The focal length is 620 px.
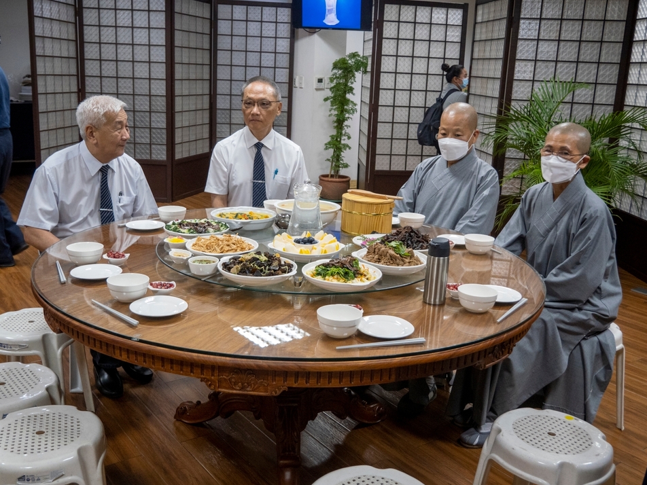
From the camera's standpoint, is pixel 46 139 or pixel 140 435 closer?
pixel 140 435

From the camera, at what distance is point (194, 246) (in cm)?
218

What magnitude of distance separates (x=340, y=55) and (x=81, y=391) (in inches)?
223

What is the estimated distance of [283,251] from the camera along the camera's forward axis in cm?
215

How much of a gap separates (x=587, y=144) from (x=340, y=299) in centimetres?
148

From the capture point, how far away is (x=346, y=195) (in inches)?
102

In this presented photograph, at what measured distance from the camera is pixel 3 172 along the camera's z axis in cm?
474

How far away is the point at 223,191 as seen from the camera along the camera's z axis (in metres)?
3.55

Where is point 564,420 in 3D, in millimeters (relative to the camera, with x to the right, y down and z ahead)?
(745, 552, 1939)

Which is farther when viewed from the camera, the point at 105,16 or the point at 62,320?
the point at 105,16

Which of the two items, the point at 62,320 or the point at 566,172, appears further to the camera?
the point at 566,172

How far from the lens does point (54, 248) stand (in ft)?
7.87

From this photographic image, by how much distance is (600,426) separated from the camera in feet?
9.22

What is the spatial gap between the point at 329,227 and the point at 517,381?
1.02 meters

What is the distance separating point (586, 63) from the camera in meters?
5.70

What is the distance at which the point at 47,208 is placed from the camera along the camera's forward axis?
9.09ft

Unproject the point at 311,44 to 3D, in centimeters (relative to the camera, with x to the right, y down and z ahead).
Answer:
(-14, -232, 726)

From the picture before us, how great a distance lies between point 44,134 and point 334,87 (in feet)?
10.3

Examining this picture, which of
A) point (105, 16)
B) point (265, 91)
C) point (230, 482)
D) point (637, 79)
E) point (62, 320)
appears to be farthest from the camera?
point (105, 16)

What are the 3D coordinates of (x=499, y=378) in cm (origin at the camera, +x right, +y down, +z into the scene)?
(72, 56, 256)

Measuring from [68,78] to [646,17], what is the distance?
18.3 ft

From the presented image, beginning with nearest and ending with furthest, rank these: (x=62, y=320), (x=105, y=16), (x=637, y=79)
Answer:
1. (x=62, y=320)
2. (x=637, y=79)
3. (x=105, y=16)

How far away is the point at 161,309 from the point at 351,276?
0.58 meters
